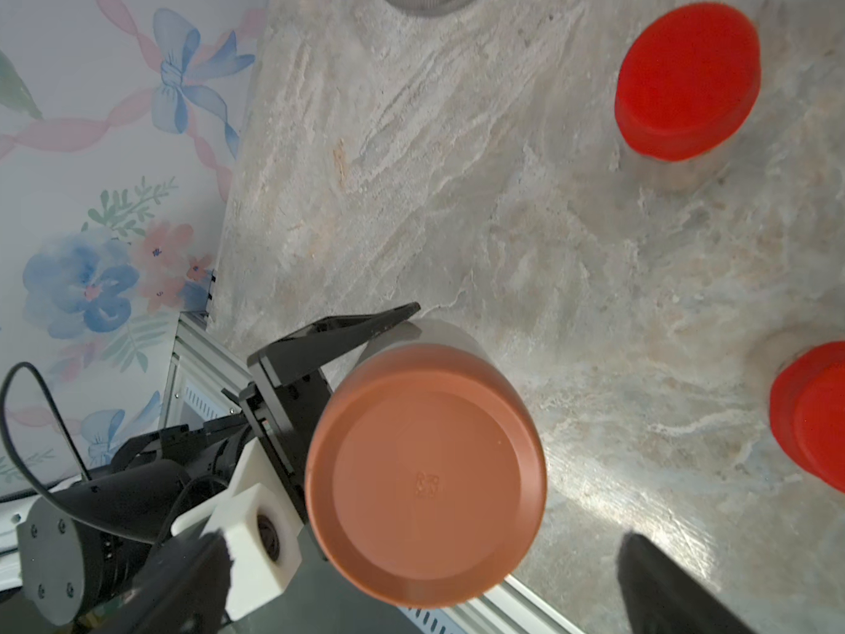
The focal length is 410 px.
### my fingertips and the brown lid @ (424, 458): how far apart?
The gap is 38 mm.

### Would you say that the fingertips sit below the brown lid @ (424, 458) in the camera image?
Yes.

